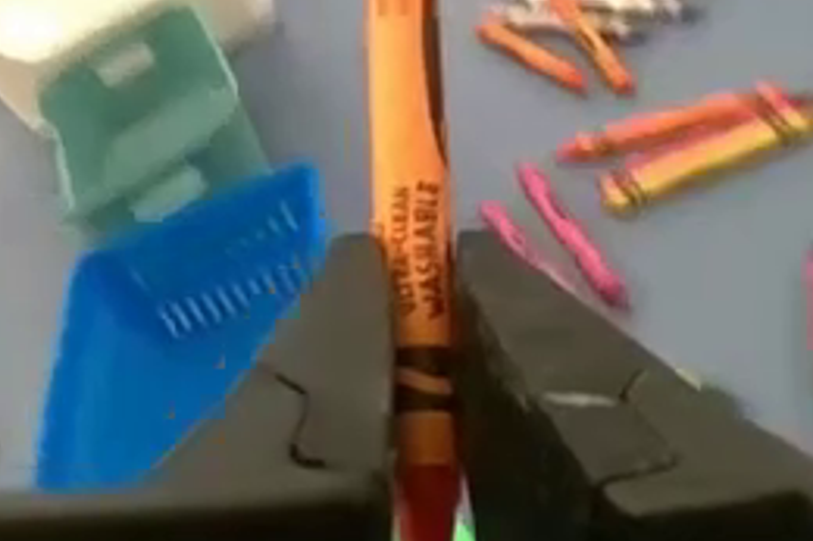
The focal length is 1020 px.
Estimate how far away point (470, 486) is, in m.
0.089
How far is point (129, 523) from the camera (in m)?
0.034
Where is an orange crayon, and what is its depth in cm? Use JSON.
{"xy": [404, 54], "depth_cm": 11.1}
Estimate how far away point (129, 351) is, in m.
0.422
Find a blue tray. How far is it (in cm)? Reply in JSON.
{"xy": [182, 292], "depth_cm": 43.4}
